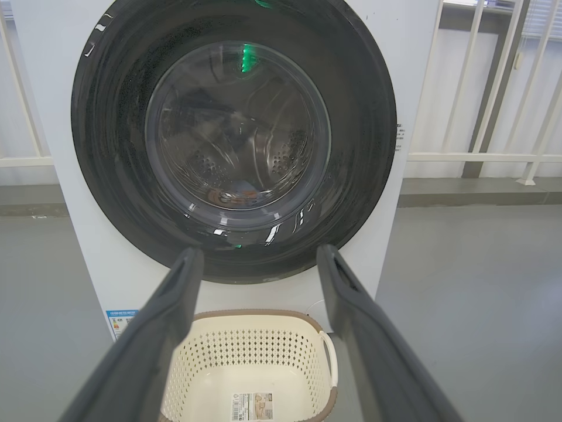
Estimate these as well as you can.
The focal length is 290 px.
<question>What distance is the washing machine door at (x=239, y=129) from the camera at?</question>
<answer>The washing machine door at (x=239, y=129) sits about 436 millimetres away.</answer>
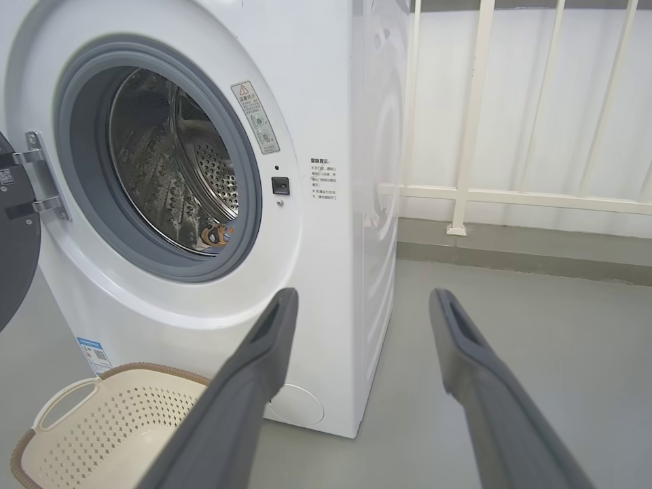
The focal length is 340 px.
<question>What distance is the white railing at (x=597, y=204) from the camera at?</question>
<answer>The white railing at (x=597, y=204) sits about 926 millimetres away.</answer>
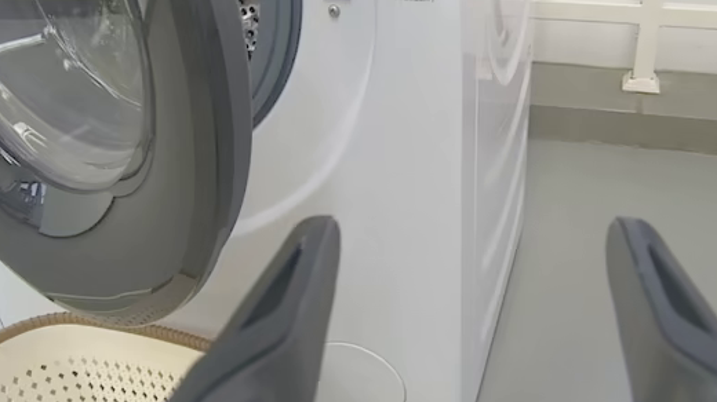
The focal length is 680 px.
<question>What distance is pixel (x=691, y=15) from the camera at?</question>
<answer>Pixel (x=691, y=15) sits about 1023 millimetres away.</answer>
